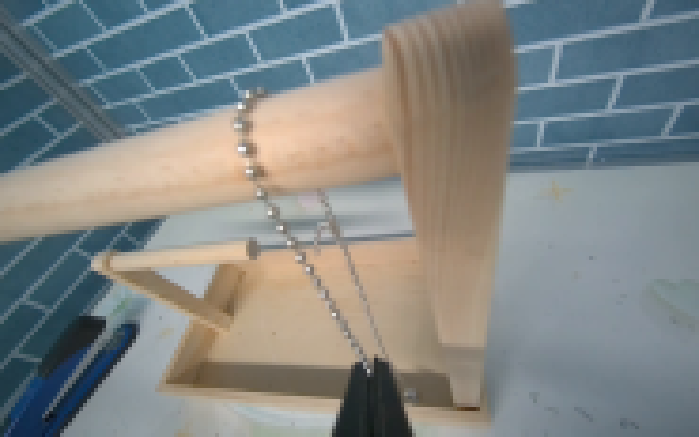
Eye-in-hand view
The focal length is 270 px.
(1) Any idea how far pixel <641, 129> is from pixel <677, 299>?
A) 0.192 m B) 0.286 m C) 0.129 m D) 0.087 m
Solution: A) 0.192 m
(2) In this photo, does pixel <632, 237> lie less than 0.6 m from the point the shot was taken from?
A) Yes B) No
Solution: A) Yes
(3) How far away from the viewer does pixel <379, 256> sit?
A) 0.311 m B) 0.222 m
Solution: A) 0.311 m
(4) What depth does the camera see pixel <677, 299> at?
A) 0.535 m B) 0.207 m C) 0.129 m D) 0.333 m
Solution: B) 0.207 m
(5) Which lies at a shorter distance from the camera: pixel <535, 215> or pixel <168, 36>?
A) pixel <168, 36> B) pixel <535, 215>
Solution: B) pixel <535, 215>
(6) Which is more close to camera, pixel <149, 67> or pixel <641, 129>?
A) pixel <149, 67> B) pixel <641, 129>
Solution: B) pixel <641, 129>
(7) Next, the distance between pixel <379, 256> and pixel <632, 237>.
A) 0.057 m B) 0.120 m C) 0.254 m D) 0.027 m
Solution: C) 0.254 m
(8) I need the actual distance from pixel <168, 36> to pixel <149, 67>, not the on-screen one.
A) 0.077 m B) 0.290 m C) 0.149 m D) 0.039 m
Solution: A) 0.077 m
